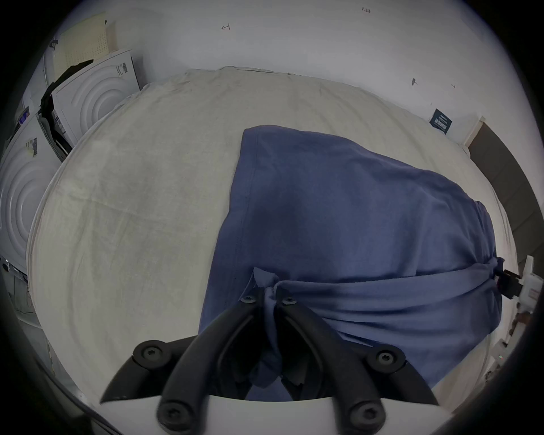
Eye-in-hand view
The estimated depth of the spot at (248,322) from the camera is 69 millimeters.
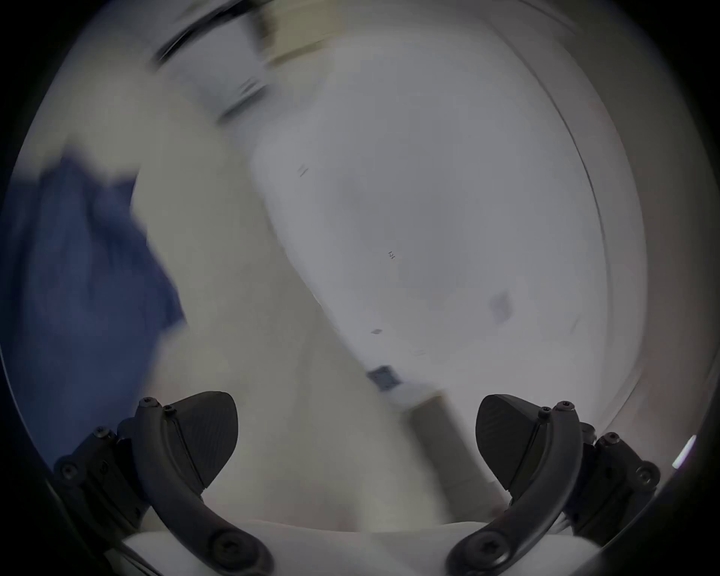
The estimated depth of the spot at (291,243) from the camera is 1091 millimeters.
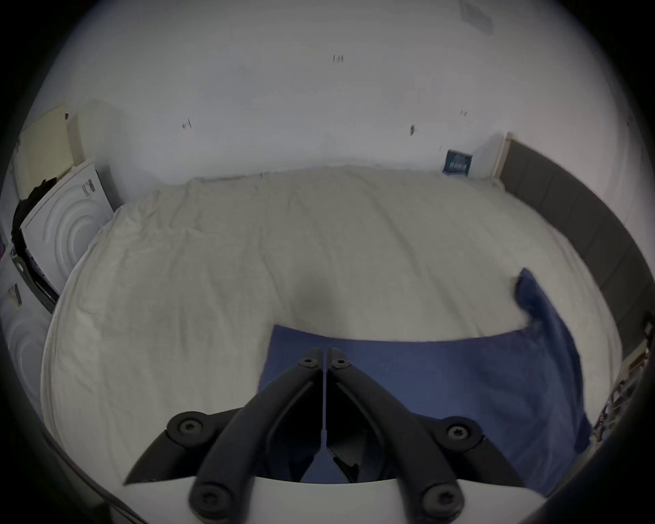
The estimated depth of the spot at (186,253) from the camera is 338 millimeters.
